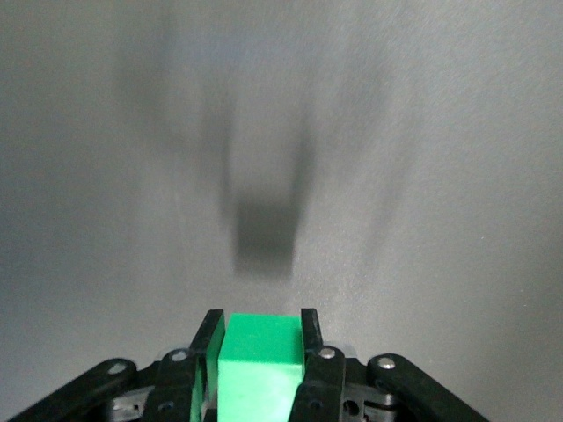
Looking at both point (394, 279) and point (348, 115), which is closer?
point (348, 115)

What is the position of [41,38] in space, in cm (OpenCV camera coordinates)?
(-12.8, -9.3, 17.9)

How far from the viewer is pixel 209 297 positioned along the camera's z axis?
22.6 cm

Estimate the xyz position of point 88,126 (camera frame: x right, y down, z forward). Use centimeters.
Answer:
(-11.2, -5.1, 19.3)

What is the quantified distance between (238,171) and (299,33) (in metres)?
0.079

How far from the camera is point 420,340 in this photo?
0.742ft

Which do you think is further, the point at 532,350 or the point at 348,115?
the point at 532,350

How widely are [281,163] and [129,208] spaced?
9.7 cm

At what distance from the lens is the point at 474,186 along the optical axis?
0.624ft

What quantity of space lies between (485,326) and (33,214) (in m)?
0.298

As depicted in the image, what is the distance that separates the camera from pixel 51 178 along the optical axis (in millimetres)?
205

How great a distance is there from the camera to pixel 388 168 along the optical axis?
7.48 inches

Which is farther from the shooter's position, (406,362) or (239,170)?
(239,170)

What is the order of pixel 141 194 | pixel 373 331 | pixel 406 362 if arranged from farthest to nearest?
pixel 373 331 > pixel 141 194 > pixel 406 362

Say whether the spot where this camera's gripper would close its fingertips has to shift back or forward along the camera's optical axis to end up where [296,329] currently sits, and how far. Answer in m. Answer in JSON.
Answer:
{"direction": "back", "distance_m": 0.022}

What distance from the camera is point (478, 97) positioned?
0.573ft

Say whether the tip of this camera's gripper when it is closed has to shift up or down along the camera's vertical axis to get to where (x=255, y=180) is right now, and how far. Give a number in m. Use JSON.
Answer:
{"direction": "up", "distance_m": 0.082}

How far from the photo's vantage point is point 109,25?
17.5 centimetres

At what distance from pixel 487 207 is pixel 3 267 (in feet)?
1.017

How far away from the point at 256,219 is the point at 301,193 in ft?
0.103

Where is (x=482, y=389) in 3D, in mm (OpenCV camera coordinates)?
(139, 122, 236)

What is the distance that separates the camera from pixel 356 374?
0.372 feet

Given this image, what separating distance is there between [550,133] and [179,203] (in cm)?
20.8

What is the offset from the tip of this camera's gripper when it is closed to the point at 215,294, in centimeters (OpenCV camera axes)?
(-3.5, -0.9, 6.0)

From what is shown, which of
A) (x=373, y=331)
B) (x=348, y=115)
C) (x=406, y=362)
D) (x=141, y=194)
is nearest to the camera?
(x=406, y=362)

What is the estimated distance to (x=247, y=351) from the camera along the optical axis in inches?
5.07

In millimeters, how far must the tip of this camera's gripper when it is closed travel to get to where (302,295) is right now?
61
